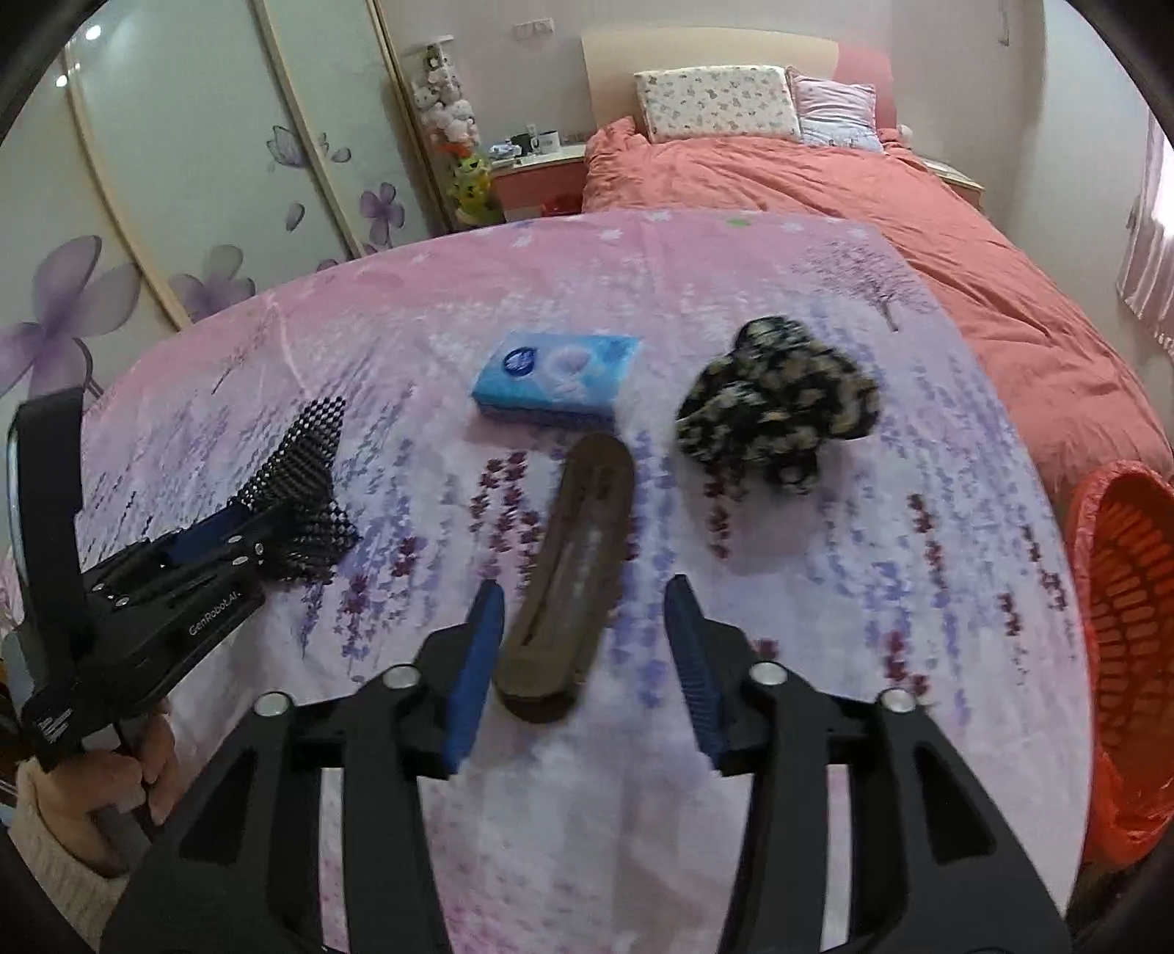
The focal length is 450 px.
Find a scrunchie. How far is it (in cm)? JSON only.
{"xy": [778, 412], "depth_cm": 14.3}
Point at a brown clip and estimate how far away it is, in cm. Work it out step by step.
Position in the image: (569, 569)
Opposite edges: (534, 564), (621, 594)
Span in pixels = √((621 − 534)² + (594 − 564)²) = 92 px
Real span ≈ 3.2 cm
Depth = focal length × real span / span in pixels = 450 × 3.2 / 92 = 15.7 cm
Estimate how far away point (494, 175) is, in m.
1.575
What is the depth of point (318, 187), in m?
1.101
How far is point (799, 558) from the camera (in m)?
0.151
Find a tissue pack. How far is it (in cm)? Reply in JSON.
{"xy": [558, 375], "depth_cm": 19.8}
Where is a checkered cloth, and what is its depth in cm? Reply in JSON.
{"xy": [301, 470], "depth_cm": 21.2}
